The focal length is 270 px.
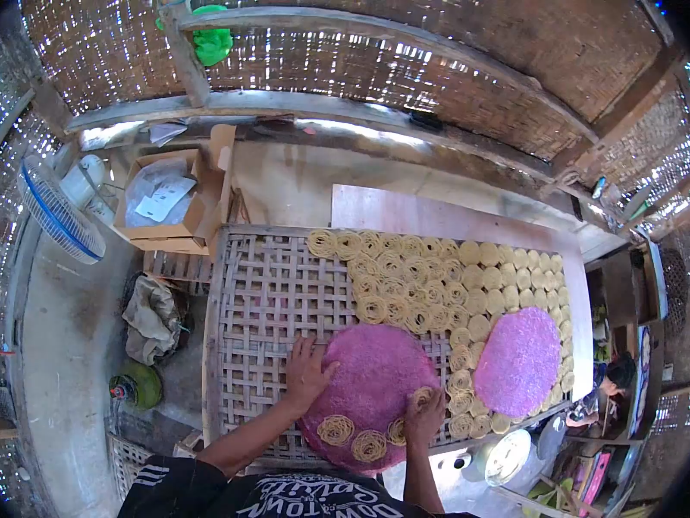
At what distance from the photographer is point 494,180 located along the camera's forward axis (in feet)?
2.75

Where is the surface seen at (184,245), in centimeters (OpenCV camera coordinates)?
(-49.3, -4.1, 70.6)

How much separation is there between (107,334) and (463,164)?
1.71 meters

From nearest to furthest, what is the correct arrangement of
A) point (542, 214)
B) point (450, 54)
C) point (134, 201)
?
1. point (450, 54)
2. point (134, 201)
3. point (542, 214)

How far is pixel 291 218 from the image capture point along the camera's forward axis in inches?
44.20

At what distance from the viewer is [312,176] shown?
0.85 meters

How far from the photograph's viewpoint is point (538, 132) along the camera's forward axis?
668 mm

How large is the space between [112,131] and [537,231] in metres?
1.65

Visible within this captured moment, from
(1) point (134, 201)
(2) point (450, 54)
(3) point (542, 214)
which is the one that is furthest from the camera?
(3) point (542, 214)

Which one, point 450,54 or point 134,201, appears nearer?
point 450,54

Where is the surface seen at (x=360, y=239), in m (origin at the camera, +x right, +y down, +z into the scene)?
(0.039, -0.049, 0.662)

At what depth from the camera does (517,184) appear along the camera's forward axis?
843mm

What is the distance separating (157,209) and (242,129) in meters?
0.35

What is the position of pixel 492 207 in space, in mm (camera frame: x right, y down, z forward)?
(597, -202, 934)

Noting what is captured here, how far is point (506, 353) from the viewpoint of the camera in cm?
62.0

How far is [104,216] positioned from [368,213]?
0.79m

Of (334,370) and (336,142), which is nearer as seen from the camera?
(334,370)

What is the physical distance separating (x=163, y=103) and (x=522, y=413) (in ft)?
4.59

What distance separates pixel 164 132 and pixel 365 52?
629 millimetres

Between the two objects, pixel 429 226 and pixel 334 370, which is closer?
pixel 334 370

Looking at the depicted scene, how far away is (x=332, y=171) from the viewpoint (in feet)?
2.68

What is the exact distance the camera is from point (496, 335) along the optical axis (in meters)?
0.63

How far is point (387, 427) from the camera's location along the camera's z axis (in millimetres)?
509
